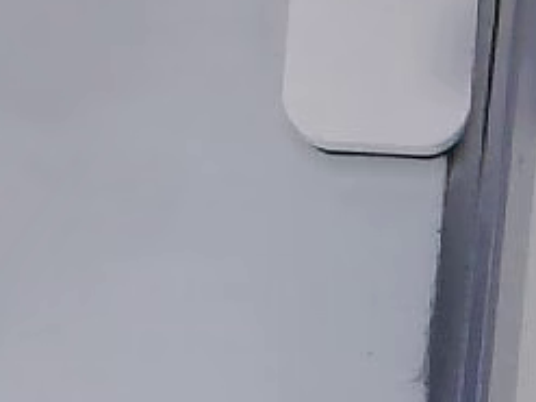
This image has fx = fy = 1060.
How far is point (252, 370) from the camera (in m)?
0.35
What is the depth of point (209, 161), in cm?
37.1
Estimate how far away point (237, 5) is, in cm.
38.2
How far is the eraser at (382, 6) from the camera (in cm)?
34.0
